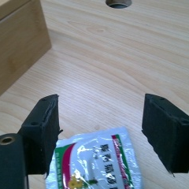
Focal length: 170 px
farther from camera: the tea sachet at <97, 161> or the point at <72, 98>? the point at <72, 98>
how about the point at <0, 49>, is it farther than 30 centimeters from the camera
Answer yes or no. no
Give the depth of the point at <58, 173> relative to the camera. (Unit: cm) 14.8 centimeters
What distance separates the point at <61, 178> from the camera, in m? 0.145 meters
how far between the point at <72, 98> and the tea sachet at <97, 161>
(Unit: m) 0.080 meters
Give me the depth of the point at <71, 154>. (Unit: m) 0.155 meters
